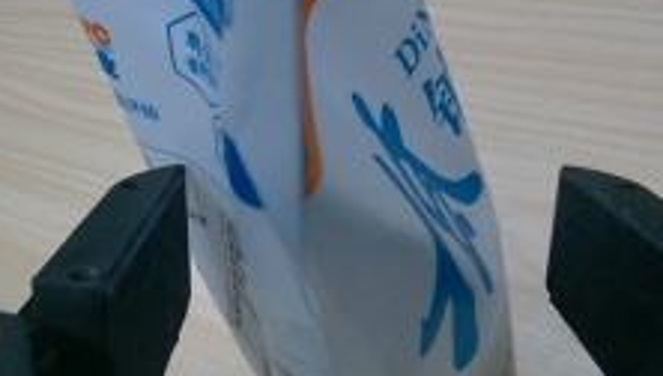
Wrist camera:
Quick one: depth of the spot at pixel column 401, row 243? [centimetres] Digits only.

9.5

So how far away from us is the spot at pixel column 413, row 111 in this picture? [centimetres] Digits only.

9.4

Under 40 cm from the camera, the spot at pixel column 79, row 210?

yes

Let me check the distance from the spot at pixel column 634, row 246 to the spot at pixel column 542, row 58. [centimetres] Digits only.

19.7

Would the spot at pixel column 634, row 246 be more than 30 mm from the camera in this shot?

yes

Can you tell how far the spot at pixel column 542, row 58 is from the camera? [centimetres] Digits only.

26.4

